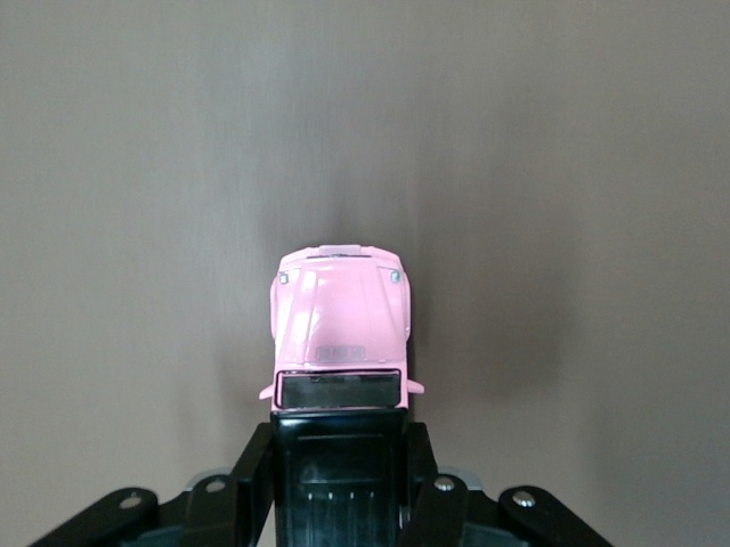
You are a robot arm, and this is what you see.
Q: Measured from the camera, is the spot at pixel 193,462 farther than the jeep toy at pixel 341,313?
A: yes
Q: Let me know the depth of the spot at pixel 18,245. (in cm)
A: Looks like 17.2 centimeters.
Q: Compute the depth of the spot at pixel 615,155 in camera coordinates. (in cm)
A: About 17.9 centimeters from the camera.
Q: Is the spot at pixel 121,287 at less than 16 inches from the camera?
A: yes
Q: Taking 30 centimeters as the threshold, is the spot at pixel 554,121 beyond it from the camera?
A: no
